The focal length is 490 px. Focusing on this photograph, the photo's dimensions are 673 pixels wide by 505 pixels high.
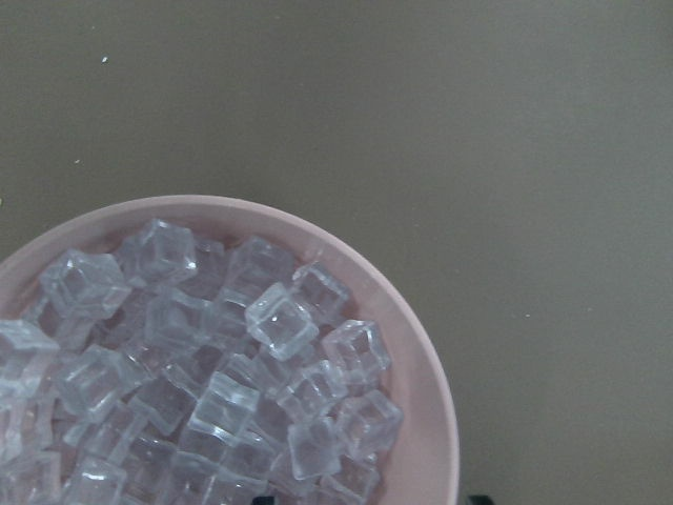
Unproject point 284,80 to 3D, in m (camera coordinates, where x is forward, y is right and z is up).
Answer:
(0.288, -0.031, 0.103)

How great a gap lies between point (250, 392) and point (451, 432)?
0.089 meters

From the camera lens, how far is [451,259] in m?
0.296

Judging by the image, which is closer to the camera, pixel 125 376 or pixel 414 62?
pixel 125 376

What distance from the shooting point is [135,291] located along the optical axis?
20.0 cm

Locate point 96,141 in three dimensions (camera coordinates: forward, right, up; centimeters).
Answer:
(27.2, -13.4, 6.3)

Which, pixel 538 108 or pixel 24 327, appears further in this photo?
pixel 538 108

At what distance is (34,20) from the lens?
10.65 inches

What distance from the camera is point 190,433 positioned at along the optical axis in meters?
0.221

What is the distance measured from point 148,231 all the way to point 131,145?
0.360 feet

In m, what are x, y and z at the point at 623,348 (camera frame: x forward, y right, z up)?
(0.308, 0.181, -0.059)

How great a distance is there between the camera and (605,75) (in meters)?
0.317

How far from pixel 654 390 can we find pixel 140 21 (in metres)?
0.384

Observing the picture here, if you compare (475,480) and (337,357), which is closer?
(337,357)

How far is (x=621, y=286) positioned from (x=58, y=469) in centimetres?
32.3

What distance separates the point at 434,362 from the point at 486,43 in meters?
0.217

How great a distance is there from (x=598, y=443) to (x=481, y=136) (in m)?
0.204

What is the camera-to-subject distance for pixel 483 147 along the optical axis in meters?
0.302

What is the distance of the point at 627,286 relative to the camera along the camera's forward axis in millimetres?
311

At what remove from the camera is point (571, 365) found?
303 millimetres

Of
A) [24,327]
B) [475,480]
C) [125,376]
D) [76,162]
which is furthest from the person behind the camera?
[475,480]

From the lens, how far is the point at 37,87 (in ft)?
0.882

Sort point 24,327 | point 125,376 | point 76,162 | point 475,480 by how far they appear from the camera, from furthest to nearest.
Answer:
point 475,480 > point 76,162 > point 125,376 > point 24,327
